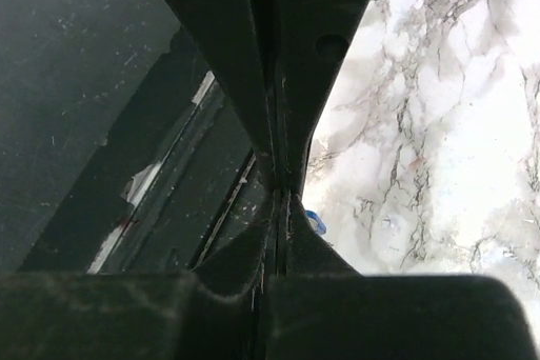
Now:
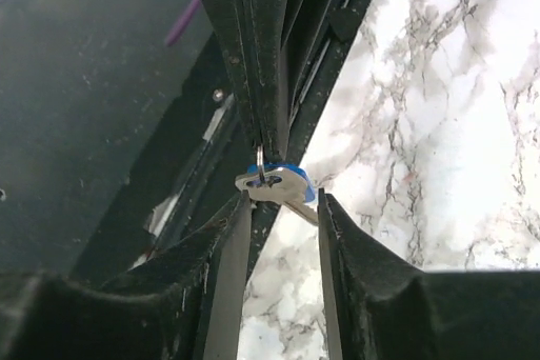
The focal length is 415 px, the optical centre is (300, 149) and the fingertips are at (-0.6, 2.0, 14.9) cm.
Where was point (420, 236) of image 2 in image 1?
[424, 228]
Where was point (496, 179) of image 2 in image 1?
[508, 173]
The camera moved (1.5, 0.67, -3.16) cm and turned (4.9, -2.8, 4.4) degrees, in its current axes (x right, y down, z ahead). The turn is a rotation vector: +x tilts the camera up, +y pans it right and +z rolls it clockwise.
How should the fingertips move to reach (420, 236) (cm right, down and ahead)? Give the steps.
Same point in image 1: (424, 228)
Lens distortion: small
With the camera's turn undone = (424, 228) rotated by (-4.9, 2.8, -4.4) degrees = (456, 256)
Shift in x = 456 - 420 = 36 px
Pixels from centre = 456 - 300 = 156 px
Depth = (focal length · move right - pixels from centre · move ahead) / shift = (415 · 1.5 - 156 · (-3.16)) / 36 = (622.5 - (-492.96)) / 36 = 1115.46 / 36 = 31.0 cm
Right of the camera = (x - centre x) · depth / focal length = (420 - 300) · 31.0 / 415 = 9.0 cm
Down from the camera = (y - centre y) · depth / focal length = (236 - 149) · 31.0 / 415 = 6.5 cm
From the fingertips = (right, down, depth) - fingertips = (9.0, 6.5, 31.0) - (-0.6, 2.0, 14.9) = (9.6, 4.5, 16.1) cm
Between the fingers? no
